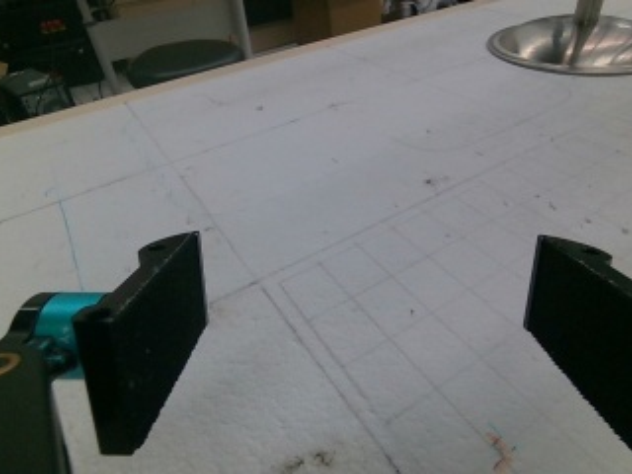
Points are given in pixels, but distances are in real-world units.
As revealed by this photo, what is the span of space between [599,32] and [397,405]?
0.390m

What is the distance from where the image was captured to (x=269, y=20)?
7.690 ft

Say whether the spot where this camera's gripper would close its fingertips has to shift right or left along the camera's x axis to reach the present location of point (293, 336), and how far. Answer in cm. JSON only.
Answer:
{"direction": "left", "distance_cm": 2.0}

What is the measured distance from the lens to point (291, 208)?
22.1cm

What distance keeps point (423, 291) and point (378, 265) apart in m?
0.023

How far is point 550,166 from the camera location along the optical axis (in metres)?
0.230

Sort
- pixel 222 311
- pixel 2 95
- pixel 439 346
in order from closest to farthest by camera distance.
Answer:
pixel 439 346 → pixel 222 311 → pixel 2 95

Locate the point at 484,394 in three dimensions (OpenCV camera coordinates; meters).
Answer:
(0.053, 0.050, 0.134)

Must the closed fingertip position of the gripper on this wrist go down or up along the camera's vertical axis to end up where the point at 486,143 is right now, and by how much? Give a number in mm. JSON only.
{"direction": "up", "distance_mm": 64}

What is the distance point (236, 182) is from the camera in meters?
0.246

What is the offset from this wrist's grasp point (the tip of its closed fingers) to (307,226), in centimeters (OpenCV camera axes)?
(-1.6, -1.3, 9.5)

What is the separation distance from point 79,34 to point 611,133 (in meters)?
2.505

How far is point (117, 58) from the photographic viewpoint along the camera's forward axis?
165.1 centimetres

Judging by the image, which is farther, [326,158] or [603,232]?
[326,158]

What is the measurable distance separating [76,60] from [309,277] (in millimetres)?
2429

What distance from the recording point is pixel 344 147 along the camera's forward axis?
10.53 inches

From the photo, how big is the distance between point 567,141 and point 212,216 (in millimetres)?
209

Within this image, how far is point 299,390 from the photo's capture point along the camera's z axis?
14.1cm

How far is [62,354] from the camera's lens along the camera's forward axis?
0.075 metres

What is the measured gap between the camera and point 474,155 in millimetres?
245

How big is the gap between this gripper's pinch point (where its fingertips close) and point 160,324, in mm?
52

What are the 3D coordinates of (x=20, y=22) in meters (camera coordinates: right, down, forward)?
(-1.428, -1.037, 2.085)

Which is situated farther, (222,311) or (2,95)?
(2,95)

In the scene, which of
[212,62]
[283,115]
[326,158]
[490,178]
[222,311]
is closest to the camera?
[222,311]

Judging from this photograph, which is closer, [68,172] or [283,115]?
[68,172]

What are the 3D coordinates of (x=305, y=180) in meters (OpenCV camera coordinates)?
(-0.006, -0.031, 0.240)

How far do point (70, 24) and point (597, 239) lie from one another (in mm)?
2562
